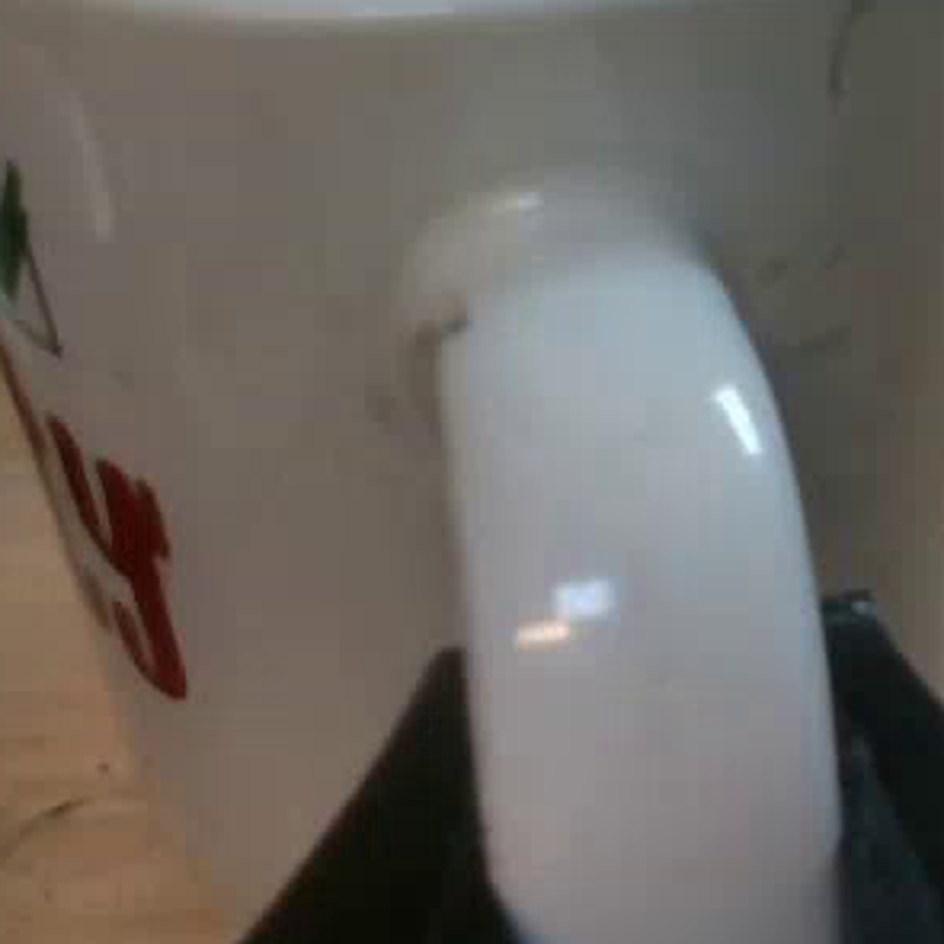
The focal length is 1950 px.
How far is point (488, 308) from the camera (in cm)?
10.0
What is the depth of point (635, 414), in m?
0.092
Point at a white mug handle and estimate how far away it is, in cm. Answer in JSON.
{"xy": [648, 686], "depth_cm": 8.5}
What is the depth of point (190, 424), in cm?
12.4
